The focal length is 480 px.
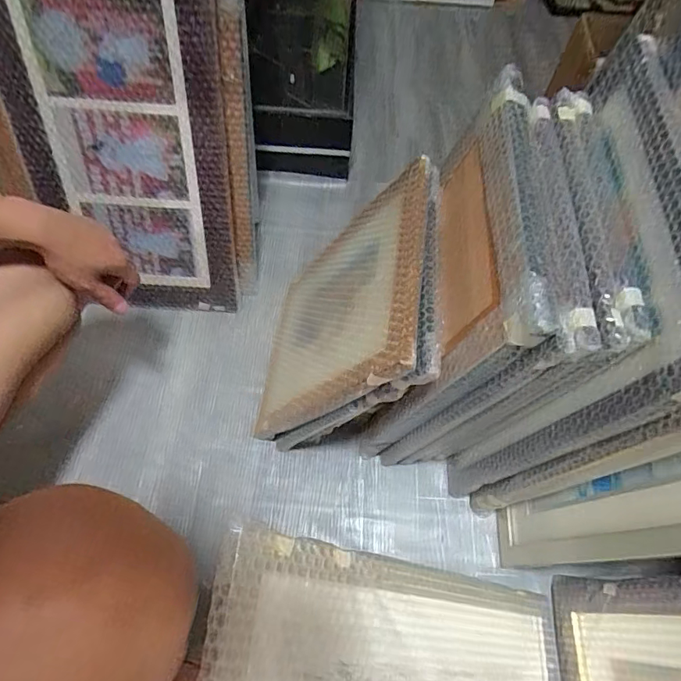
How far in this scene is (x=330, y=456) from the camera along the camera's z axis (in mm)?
732

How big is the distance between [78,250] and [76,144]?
0.908ft

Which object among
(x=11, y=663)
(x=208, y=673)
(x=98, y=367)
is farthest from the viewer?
(x=98, y=367)

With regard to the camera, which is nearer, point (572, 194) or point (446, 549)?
point (572, 194)

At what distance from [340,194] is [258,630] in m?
0.84

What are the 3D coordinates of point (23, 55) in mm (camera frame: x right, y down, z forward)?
(-407, -364, 631)

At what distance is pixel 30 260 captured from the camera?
0.51 m

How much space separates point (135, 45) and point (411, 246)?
436 millimetres

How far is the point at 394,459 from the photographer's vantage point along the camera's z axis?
2.368 feet

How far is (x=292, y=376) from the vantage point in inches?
27.00

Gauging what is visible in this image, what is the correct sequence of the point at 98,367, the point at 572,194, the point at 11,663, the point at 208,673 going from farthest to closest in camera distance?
1. the point at 98,367
2. the point at 572,194
3. the point at 208,673
4. the point at 11,663

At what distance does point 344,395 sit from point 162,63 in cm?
48.7

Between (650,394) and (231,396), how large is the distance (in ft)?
1.93

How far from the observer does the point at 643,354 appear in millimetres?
416

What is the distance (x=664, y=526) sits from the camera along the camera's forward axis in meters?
0.45

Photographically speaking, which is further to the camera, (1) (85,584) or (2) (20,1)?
(2) (20,1)

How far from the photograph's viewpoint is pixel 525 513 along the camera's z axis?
64.8 cm

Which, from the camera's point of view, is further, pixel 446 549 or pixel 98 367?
pixel 98 367

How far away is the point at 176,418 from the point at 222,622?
47.0 centimetres

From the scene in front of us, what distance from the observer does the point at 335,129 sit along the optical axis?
917 millimetres

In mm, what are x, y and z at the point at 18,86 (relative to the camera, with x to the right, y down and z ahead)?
(-428, -336, 650)

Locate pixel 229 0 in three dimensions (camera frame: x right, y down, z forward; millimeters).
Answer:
(-136, -413, 601)

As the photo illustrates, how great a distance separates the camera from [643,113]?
0.50 m
